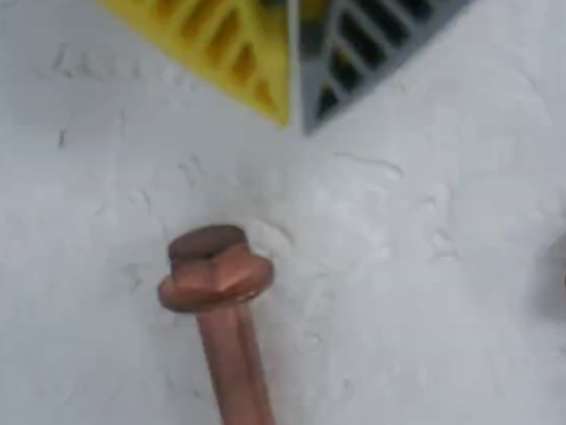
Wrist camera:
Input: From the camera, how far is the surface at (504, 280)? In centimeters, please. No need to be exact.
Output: around 13 centimeters
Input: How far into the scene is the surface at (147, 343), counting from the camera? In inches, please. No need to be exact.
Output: around 5 inches
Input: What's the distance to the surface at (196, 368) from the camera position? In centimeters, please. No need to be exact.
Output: around 14 centimeters
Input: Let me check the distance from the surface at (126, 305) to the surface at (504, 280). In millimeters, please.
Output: around 108 millimeters
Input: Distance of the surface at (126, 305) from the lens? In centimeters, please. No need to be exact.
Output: around 14 centimeters
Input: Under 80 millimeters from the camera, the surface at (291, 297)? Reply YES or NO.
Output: NO
